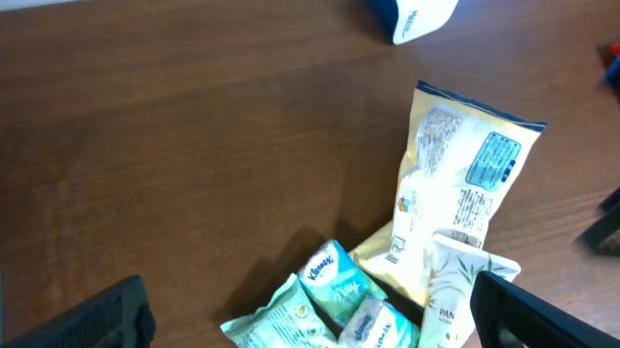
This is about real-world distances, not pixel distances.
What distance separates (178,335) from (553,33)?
596 millimetres

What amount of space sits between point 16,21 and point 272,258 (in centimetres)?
40.6

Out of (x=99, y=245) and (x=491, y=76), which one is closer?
(x=99, y=245)

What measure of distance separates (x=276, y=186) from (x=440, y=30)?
0.302m

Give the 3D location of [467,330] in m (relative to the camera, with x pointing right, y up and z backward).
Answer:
(0.137, -0.136, -0.282)

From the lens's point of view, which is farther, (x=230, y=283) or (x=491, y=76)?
(x=491, y=76)

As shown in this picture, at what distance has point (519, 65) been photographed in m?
0.430

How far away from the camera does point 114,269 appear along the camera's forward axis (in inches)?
12.70

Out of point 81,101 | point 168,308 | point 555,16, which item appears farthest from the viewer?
point 555,16

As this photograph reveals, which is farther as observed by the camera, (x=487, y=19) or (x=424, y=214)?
(x=487, y=19)

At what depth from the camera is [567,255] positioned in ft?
1.192

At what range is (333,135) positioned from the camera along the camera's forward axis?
380mm

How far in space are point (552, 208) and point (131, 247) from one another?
0.466 m

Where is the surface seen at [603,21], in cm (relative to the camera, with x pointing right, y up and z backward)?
(41.8, 21.8, -46.3)

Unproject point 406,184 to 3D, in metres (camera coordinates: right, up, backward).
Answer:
(0.094, -0.010, -0.318)

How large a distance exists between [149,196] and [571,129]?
0.510m

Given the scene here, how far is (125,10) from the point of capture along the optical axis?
1.319 ft

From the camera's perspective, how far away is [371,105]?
395mm

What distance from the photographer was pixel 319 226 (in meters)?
0.351

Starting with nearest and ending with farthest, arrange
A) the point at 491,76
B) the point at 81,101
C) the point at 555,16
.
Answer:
the point at 81,101 → the point at 491,76 → the point at 555,16

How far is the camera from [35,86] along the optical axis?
36.7 cm

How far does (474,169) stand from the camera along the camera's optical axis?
13.15 inches

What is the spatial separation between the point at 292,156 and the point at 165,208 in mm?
145
